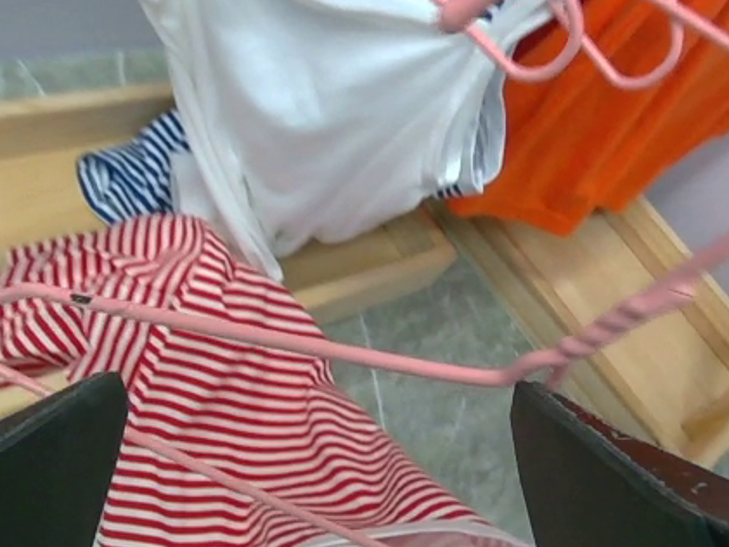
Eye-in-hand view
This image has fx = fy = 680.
Operator: I need the depth offset of the spot at (419, 352) relative to the spot at (570, 540), please.
Robot: 49.1 centimetres.
Operator: I'd like the distance from the camera to the spot at (151, 518).
Robot: 40.2 centimetres.
Operator: between the spot at (568, 142) and the spot at (698, 482) which is further from camera
Robot: The spot at (568, 142).
Operator: Tell me the distance from the viewpoint to the spot at (90, 300).
Robot: 41.6 centimetres.
